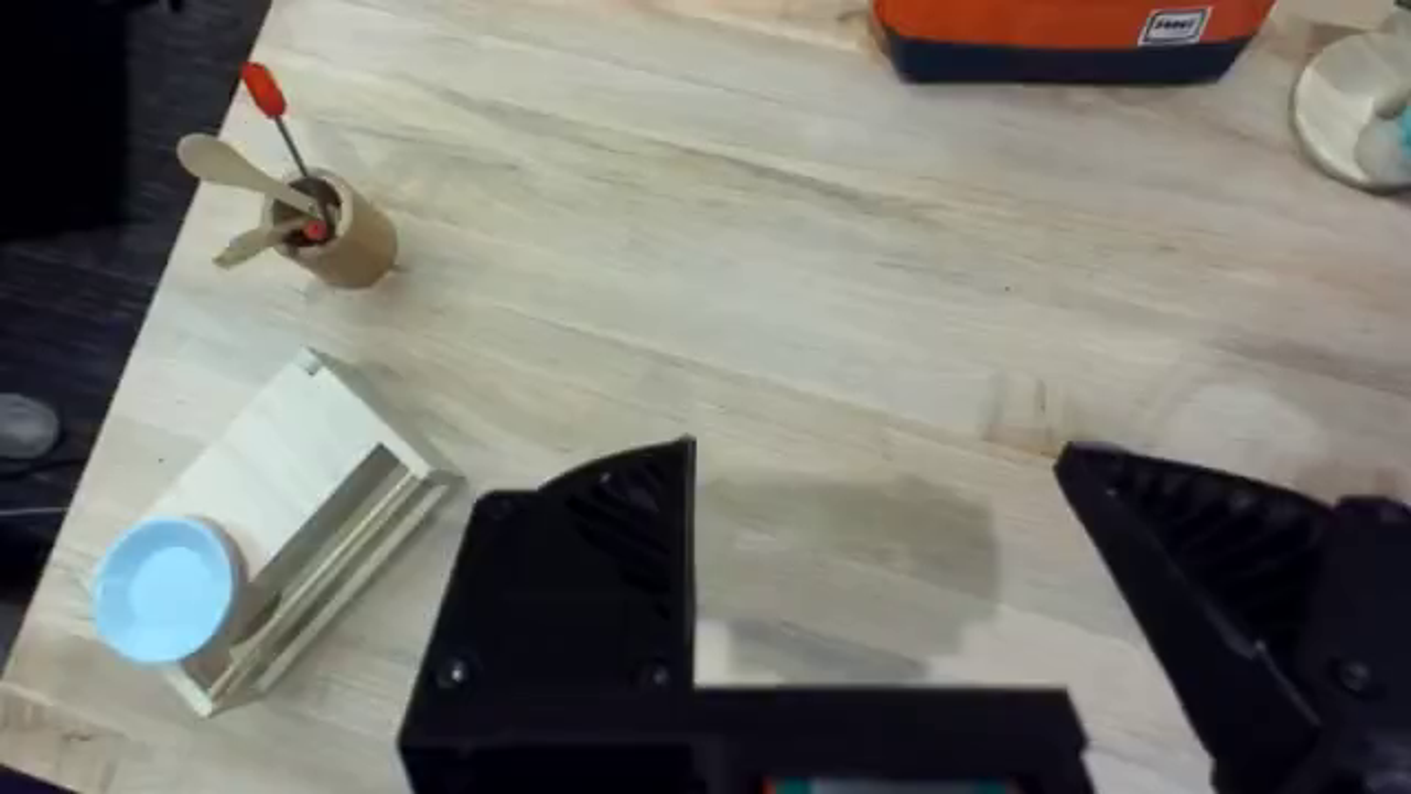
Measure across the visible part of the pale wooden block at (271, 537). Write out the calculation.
Actual size ≈ 12.0 cm
Edge pixels: (191, 463), (345, 606)
Size in pixels = √((345 − 191)² + (606 − 463)²) = 210 px
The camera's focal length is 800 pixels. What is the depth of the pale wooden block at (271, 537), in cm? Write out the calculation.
Depth = focal length × actual size / size in pixels = 800 × 12.0 / 210 = 45.7 cm
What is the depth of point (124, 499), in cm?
52.6
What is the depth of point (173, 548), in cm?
43.9
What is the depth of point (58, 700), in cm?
50.5
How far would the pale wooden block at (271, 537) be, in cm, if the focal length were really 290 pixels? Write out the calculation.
Depth = focal length × actual size / size in pixels = 290 × 12.0 / 210 = 16.6 cm
